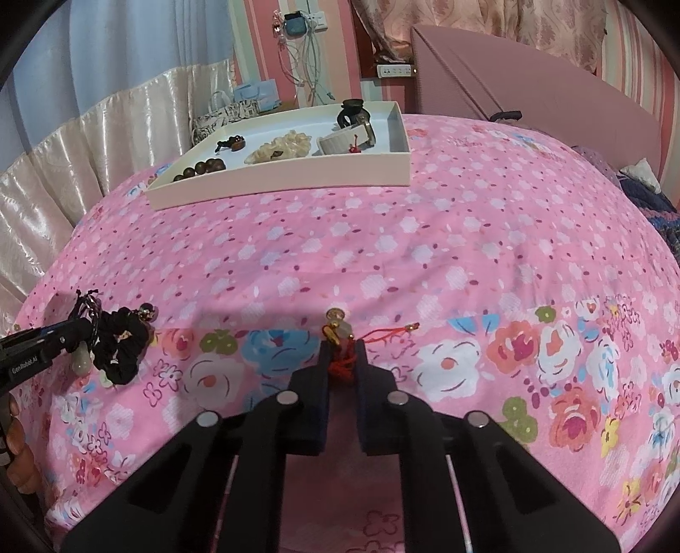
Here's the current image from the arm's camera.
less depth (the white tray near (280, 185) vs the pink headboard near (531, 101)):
the white tray
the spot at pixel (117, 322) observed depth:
0.142m
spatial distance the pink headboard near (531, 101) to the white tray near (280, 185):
1.256m
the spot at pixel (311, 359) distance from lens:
0.130m
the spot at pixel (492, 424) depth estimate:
0.056m
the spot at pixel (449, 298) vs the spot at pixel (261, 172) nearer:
the spot at pixel (449, 298)
